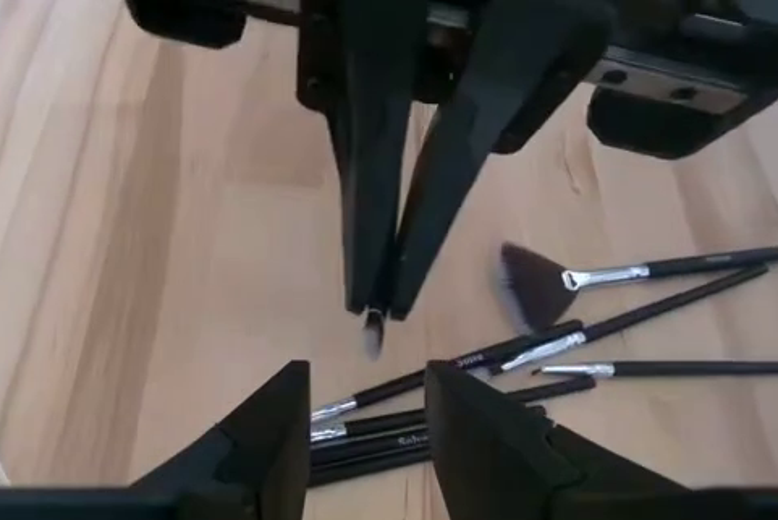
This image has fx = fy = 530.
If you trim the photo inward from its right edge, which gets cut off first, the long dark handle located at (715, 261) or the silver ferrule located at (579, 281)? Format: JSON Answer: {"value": "the long dark handle"}
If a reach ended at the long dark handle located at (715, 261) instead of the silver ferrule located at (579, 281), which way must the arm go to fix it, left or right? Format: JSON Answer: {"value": "left"}
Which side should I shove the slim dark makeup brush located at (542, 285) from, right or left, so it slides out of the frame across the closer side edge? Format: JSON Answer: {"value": "left"}
